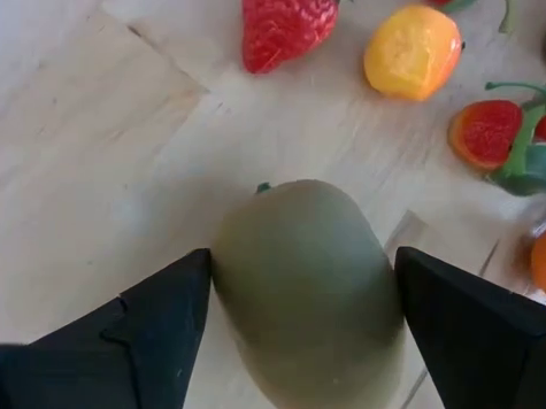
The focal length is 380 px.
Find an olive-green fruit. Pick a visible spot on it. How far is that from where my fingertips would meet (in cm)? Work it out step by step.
Where the fingertips would meet: pixel (310, 269), depth ≈ 10.9 cm
Olive-green fruit: pixel (307, 288), depth ≈ 9.0 cm
Forward = object depth - fingertip depth = 9.0 - 10.9 = -1.9 cm
Right of the fingertips ≈ -0.3 cm
Down from the fingertips ≈ 0.1 cm
Straight-line distance = √(forward² + right² + down²) = √((-1.9)² + (-0.3)² + 0.1²) = 1.9 cm
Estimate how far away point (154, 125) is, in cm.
12.5
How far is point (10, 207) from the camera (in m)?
0.11
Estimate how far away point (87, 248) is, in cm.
12.0
